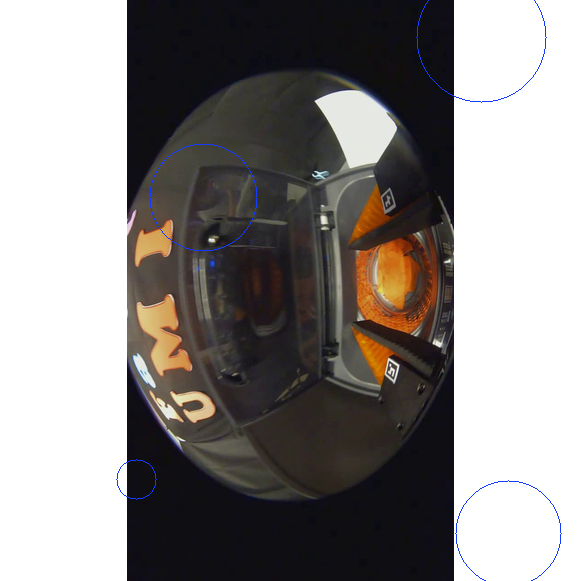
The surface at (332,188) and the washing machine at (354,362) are 0.344 metres apart.
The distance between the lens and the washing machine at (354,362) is 0.245 metres.
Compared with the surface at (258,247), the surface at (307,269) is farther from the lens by 0.050 metres.
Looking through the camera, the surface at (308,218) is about 0.241 metres away.
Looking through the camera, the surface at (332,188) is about 0.215 metres away.
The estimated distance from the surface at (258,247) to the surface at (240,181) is 0.117 metres.
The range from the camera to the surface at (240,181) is 0.167 metres.
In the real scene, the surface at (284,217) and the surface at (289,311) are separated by 0.151 metres, point to point.
